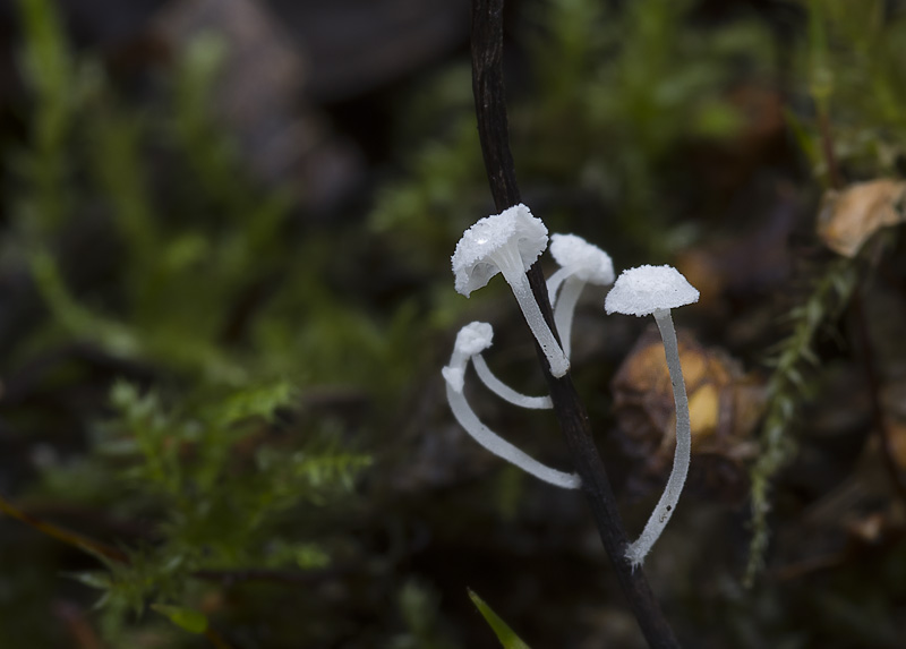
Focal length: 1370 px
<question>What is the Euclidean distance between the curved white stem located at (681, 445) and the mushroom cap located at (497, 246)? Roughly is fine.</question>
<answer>13 millimetres.</answer>
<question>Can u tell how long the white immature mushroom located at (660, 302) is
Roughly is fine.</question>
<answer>12 millimetres.</answer>
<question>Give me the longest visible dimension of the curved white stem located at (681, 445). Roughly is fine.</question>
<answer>11 millimetres.</answer>
